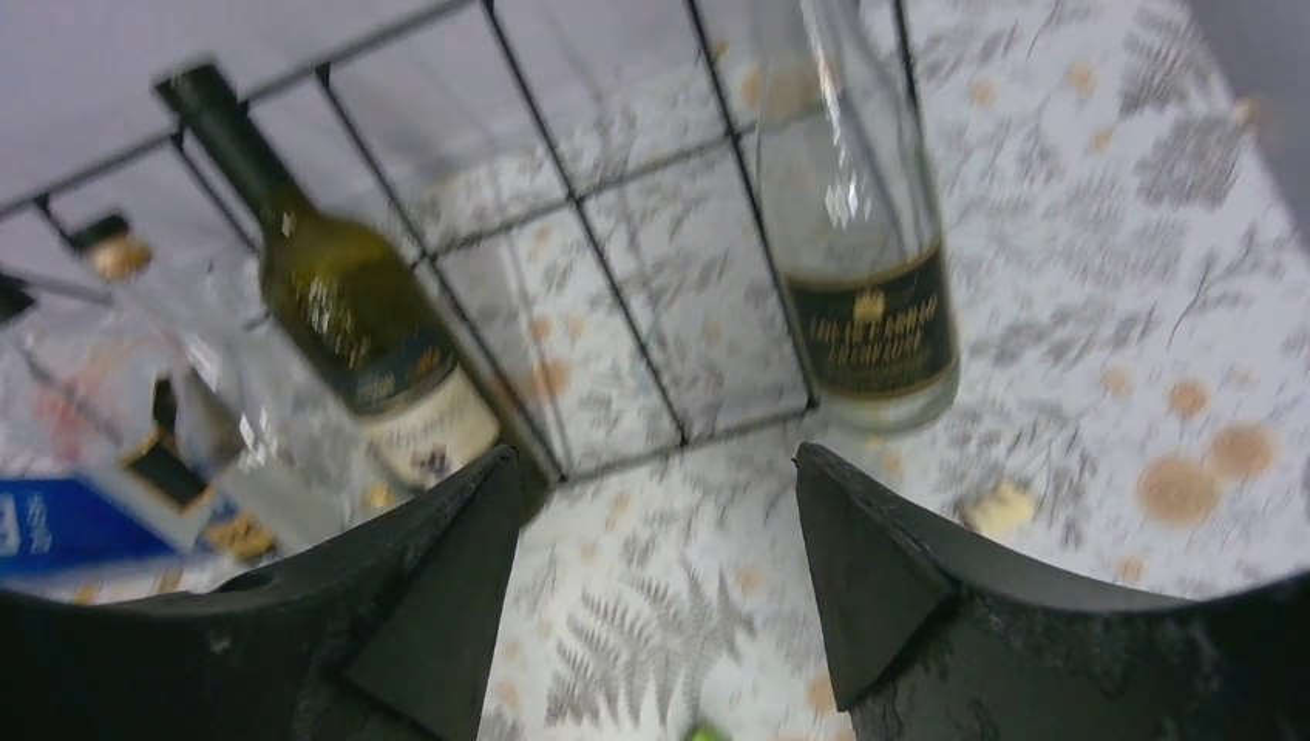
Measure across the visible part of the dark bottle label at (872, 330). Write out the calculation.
Actual span ≈ 7.2 cm
Endpoints: (806, 345), (951, 314)
Apparent span = √((951 - 806)² + (345 - 314)²) = 148 px
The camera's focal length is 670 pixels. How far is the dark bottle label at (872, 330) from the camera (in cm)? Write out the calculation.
Distance from the camera = focal length · actual span / apparent span = 670 · 7.2 / 148 = 32.6 cm
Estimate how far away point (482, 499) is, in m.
0.119
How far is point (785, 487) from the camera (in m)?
0.429
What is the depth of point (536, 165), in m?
0.503
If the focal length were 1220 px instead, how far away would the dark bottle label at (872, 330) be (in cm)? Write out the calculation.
Distance from the camera = focal length · actual span / apparent span = 1220 · 7.2 / 148 = 59.4 cm
